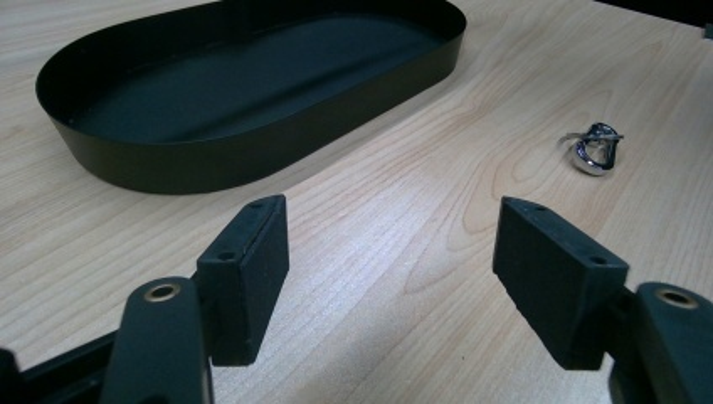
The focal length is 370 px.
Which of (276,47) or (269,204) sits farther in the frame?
(276,47)

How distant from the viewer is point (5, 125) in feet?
0.677

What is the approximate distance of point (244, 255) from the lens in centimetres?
7.0

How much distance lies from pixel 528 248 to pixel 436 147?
14.1 cm

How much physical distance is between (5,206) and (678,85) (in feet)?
1.463

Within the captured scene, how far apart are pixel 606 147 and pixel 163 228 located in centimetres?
24.0

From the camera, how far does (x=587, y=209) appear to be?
18.6 centimetres

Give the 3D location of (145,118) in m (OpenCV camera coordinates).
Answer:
(-0.125, -0.050, 0.215)

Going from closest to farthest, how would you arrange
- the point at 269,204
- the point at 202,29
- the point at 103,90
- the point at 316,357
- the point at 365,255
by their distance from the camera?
1. the point at 269,204
2. the point at 316,357
3. the point at 365,255
4. the point at 103,90
5. the point at 202,29

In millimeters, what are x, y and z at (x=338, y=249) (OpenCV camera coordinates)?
(-8, 21, 160)

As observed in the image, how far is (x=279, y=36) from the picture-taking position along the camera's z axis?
0.999ft

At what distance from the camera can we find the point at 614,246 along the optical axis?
17.0cm

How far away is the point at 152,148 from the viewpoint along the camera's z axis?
156 millimetres

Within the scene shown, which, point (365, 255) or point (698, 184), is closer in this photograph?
point (365, 255)

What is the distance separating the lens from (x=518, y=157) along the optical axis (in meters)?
0.213

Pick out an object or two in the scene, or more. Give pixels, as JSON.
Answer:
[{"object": "small metal ring", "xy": [597, 150]}]

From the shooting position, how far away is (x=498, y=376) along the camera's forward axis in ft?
0.416

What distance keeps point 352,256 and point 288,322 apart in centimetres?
3.9
